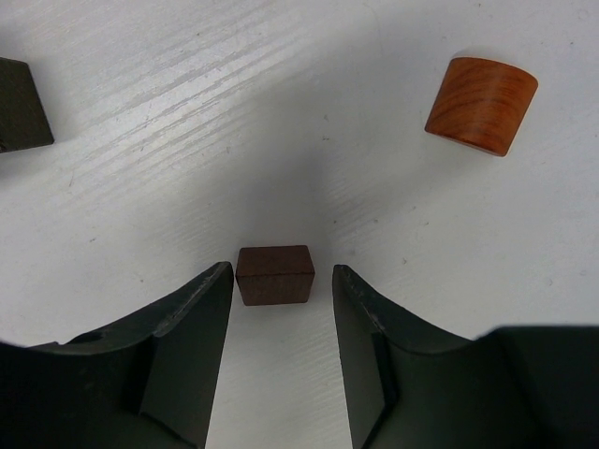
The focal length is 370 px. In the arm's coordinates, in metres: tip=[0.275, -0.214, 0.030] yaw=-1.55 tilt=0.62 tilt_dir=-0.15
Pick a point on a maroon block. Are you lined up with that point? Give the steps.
Maroon block: pixel (275, 275)
Going straight down, the gripper lands at: (282, 271)
Error right in the picture ≈ -0.003 m
Error up in the picture ≈ 0.002 m
Picture right, in the arm's axes = (cos(yaw), sin(yaw)) = (cos(-1.55), sin(-1.55)) = (0.021, -1.000)
Picture up, in the arm's axes = (-sin(yaw), cos(yaw)) = (1.000, 0.021)
Move = error right × picture right + error up × picture up = -0.003 × (0.021, -1.000) + 0.002 × (1.000, 0.021) = (0.002, 0.003) m
Target = tip + move = (0.275, -0.214) + (0.002, 0.003) = (0.277, -0.211) m
Distance to move = √(0.002² + 0.003²) = 0.004 m
Lined up (within 0.02 m)? 0.004 < 0.02, so yes
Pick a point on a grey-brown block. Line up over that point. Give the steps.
Grey-brown block: pixel (23, 123)
Going straight down, the gripper lands at: (282, 271)
Error right in the picture ≈ -0.089 m
Error up in the picture ≈ 0.058 m
Picture right, in the arm's axes = (cos(yaw), sin(yaw)) = (cos(-1.55), sin(-1.55)) = (0.021, -1.000)
Picture up, in the arm's axes = (-sin(yaw), cos(yaw)) = (1.000, 0.021)
Move = error right × picture right + error up × picture up = -0.089 × (0.021, -1.000) + 0.058 × (1.000, 0.021) = (0.056, 0.090) m
Target = tip + move = (0.275, -0.214) + (0.056, 0.090) = (0.331, -0.124) m
Distance to move = √(0.056² + 0.090²) = 0.106 m
Lined up before moving (within 0.02 m)? 0.106 ≥ 0.02, so no
